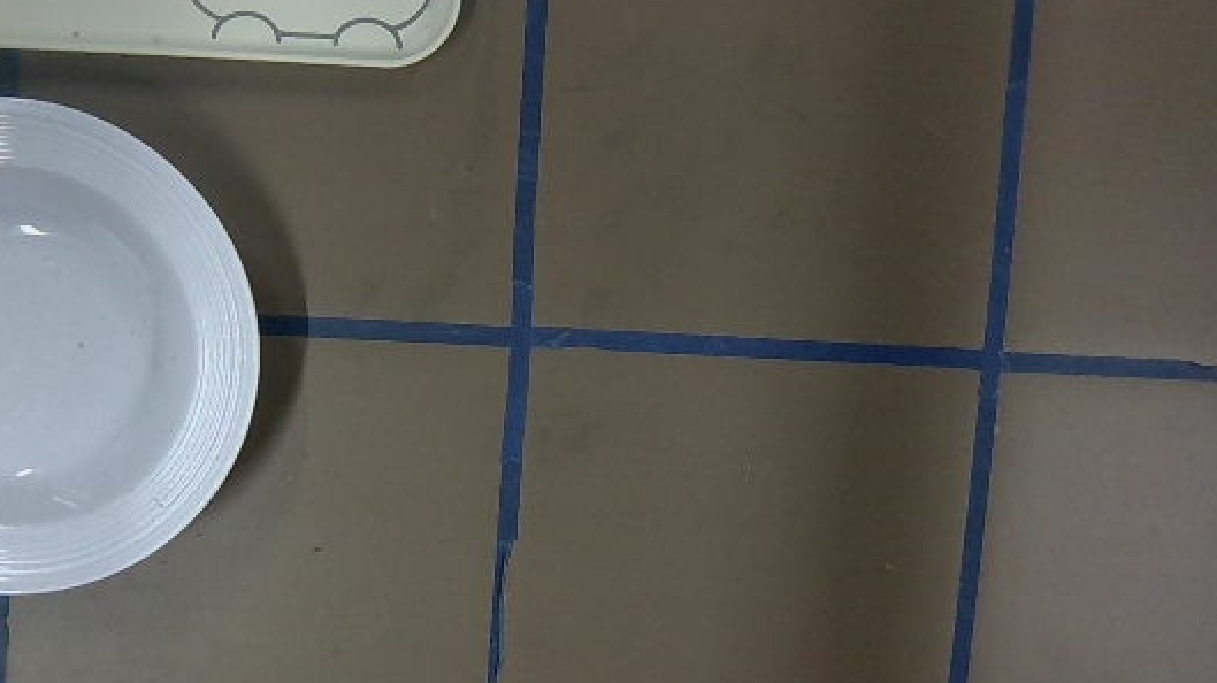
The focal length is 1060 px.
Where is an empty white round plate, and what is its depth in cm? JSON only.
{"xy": [5, 346], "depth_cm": 49.6}
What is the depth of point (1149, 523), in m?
0.546
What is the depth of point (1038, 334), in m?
0.532
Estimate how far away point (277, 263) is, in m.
0.505
